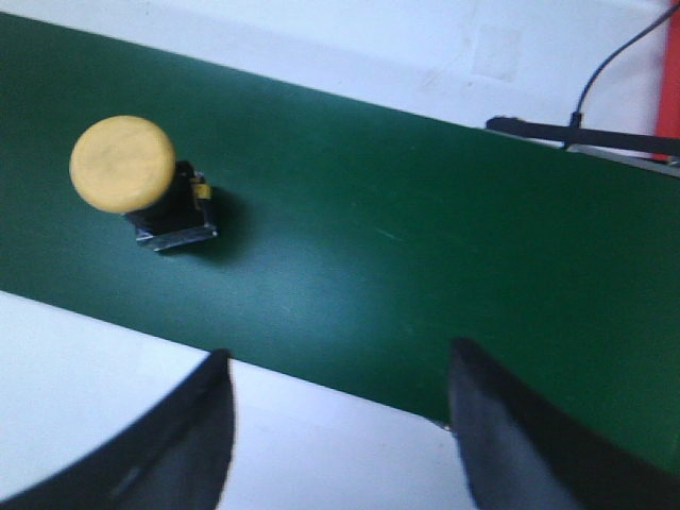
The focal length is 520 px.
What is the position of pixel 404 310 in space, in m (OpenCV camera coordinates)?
(0.030, 0.033, 0.254)

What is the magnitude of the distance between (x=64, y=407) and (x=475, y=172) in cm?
26.7

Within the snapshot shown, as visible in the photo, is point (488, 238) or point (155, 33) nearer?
point (488, 238)

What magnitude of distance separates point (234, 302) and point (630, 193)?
0.680ft

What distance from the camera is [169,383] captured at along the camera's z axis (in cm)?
31.0

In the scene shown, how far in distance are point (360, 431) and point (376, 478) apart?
27 mm

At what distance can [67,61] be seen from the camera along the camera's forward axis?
0.926 ft

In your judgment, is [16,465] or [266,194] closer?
[266,194]

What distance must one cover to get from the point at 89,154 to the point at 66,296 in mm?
95

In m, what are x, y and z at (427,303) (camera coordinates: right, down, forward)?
(0.041, 0.029, 0.255)

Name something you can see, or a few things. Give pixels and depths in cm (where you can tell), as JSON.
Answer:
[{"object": "black cable", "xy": [611, 60]}, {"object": "yellow button", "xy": [122, 163], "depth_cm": 19.0}]

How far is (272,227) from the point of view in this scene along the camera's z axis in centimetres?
26.4

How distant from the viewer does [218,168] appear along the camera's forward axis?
0.272 m

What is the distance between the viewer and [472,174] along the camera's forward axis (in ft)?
0.888

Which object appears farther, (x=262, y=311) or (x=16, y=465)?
(x=16, y=465)

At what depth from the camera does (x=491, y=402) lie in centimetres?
8.8

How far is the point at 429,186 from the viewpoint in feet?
0.884

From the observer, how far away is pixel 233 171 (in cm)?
27.1
